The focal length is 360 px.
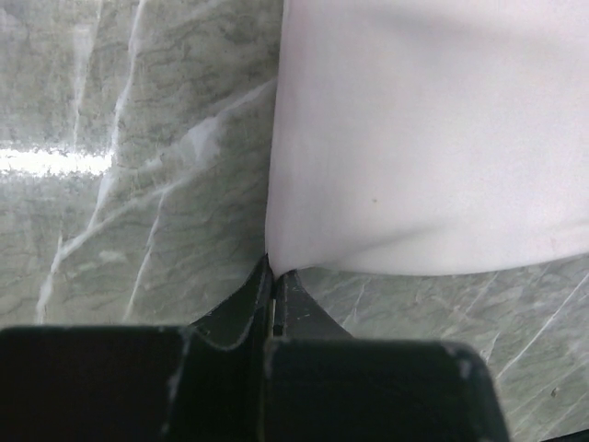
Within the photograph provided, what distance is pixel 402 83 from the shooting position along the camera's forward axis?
130mm

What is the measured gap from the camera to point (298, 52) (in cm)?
12.1

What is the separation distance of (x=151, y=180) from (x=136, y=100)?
27mm

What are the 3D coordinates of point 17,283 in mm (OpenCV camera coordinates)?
(-101, 22, 130)

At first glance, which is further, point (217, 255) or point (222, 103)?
point (217, 255)

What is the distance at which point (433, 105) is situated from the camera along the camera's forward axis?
136mm

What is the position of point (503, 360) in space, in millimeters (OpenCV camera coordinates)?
(148, 96, 250)

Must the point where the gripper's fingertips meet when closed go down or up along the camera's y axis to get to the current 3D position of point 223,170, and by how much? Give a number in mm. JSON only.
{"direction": "up", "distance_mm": 37}

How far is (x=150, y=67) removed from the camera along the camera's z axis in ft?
0.368

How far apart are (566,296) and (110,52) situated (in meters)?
0.287

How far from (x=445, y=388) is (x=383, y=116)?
4.68 inches

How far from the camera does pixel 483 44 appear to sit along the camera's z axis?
12.9 cm

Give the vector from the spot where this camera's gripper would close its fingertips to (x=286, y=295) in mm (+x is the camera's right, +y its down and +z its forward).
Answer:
(4, 2, -49)

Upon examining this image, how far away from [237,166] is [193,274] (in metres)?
0.050

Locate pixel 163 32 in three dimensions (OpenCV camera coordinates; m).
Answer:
(-0.040, -0.058, 0.109)

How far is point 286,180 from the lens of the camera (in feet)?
0.453

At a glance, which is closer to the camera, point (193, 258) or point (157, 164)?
point (157, 164)

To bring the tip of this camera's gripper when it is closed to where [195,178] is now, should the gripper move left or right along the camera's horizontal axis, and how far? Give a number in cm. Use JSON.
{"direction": "left", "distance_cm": 3.0}

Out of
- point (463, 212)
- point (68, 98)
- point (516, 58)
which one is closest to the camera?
point (68, 98)

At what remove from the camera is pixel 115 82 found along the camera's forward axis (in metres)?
0.111

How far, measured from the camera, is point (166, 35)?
11.0cm

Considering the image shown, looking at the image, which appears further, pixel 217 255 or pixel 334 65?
pixel 217 255

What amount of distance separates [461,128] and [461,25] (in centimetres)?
3.7

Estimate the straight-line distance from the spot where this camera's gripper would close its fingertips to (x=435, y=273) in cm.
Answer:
7.7

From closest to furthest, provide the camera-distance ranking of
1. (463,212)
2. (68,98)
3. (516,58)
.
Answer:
(68,98) < (516,58) < (463,212)

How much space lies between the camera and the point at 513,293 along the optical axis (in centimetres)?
21.8

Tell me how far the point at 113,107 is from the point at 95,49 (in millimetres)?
17
